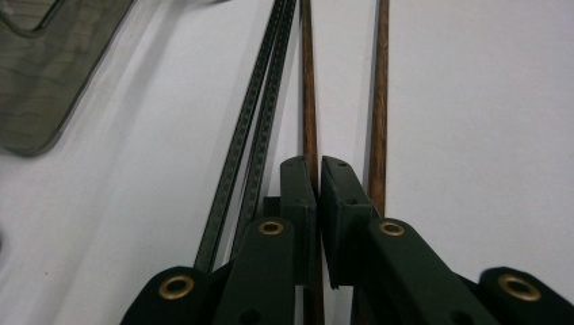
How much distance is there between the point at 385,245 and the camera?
0.208ft

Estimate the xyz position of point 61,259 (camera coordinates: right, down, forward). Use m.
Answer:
(-0.083, 0.036, 0.107)

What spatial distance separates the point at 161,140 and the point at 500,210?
0.14m

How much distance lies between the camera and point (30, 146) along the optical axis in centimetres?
11.8

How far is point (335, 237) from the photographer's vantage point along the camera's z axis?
0.08 metres

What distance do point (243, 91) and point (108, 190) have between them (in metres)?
0.07

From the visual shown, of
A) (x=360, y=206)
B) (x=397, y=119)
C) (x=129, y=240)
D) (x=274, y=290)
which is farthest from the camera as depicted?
(x=397, y=119)

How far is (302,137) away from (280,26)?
0.07m

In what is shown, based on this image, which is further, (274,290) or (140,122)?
(140,122)

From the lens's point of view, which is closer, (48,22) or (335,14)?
(48,22)

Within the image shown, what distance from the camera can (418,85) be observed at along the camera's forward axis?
0.460 feet

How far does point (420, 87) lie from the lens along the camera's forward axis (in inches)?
5.51

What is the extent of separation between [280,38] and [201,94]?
50 mm

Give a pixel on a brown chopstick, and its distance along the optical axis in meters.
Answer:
(309,102), 0.134 meters

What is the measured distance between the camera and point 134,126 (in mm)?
132

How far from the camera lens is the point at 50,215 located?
0.11 metres

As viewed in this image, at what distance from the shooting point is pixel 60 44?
0.12m

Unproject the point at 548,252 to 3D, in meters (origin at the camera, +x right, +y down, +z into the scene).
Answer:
(0.095, 0.033, 0.106)
